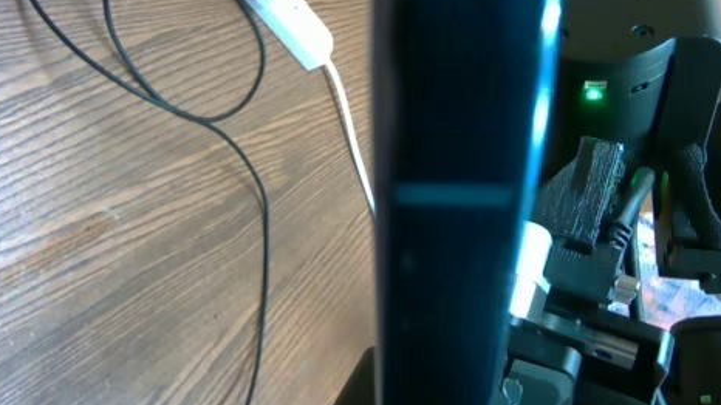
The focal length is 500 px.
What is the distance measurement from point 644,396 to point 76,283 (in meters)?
0.397

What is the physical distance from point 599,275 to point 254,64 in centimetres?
49.3

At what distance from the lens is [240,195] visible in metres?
0.544

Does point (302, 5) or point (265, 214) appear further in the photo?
point (302, 5)

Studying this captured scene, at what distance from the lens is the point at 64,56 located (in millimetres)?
430

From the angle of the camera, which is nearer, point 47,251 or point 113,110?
point 47,251

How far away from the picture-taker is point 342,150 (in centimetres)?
68.8

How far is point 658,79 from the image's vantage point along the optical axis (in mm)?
172

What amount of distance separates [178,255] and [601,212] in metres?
0.388

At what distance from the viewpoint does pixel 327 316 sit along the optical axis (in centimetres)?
61.1

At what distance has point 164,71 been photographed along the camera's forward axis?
0.499 m

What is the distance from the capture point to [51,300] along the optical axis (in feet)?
1.289

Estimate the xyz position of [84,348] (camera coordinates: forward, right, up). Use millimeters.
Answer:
(405, -211, -112)

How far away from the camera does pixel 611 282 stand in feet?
0.636

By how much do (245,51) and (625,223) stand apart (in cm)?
48.9

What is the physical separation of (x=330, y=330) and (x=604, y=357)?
0.463m

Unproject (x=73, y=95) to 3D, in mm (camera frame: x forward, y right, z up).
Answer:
(431, -236, 89)

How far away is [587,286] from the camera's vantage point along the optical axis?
0.190 meters

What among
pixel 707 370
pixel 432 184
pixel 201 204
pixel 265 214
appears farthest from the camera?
pixel 265 214

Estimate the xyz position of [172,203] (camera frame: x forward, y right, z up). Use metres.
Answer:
(0.482, -0.173, -0.001)

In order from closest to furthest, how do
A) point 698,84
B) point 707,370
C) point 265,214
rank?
point 698,84
point 707,370
point 265,214

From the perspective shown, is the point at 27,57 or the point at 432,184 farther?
the point at 27,57

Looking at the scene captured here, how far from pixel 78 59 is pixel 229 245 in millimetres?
212
